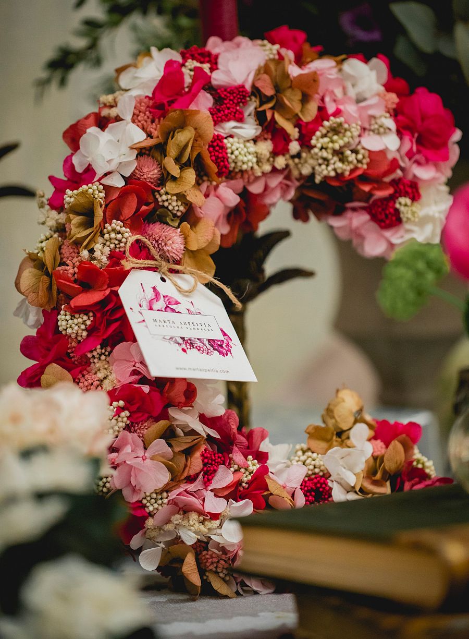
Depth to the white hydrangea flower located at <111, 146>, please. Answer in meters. 0.537 meters.
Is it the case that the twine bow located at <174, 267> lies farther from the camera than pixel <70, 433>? Yes.
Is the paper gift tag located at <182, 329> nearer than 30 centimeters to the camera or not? No.
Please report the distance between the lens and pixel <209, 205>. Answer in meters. 0.567 meters.
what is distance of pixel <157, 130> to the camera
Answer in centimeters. 55.0 centimeters.
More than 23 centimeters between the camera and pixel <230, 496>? Yes.
